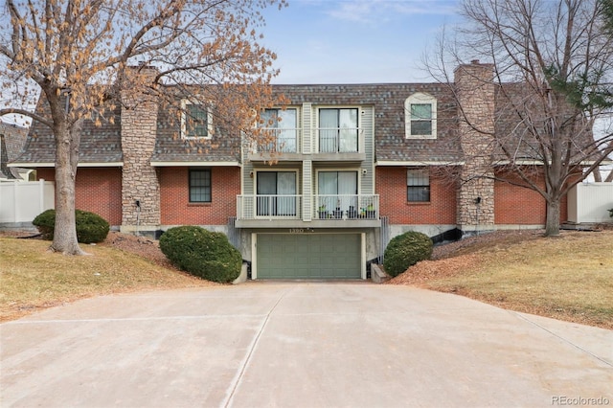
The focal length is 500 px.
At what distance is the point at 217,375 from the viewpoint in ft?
16.4

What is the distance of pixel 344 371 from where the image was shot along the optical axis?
518 cm

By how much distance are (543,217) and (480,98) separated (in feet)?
21.5

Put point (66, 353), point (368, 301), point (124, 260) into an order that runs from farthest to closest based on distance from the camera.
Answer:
point (124, 260), point (368, 301), point (66, 353)

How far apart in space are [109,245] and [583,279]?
15097 mm

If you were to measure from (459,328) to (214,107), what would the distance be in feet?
36.2

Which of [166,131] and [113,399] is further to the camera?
[166,131]

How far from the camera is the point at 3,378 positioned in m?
4.98

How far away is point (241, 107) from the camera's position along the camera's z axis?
1506 centimetres

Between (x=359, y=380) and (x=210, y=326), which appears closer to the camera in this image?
(x=359, y=380)

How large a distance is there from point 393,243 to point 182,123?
9102 millimetres

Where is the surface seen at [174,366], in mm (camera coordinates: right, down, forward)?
(-1410, 1738, 5309)

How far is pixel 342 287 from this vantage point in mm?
13656

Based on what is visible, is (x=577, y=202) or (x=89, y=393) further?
(x=577, y=202)

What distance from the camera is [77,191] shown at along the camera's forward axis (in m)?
22.0

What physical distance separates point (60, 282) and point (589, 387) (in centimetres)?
1070

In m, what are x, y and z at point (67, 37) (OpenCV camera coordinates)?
(-5.88, -4.09, 12.20)

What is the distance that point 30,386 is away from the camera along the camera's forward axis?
477cm

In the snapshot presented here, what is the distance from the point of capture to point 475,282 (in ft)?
39.3

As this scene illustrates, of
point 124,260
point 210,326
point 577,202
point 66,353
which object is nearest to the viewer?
point 66,353

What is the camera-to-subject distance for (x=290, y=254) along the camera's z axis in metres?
22.2

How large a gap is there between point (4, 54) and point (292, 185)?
1222 cm

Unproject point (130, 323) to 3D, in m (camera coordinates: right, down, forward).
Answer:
(-2.62, 1.78, 7.40)
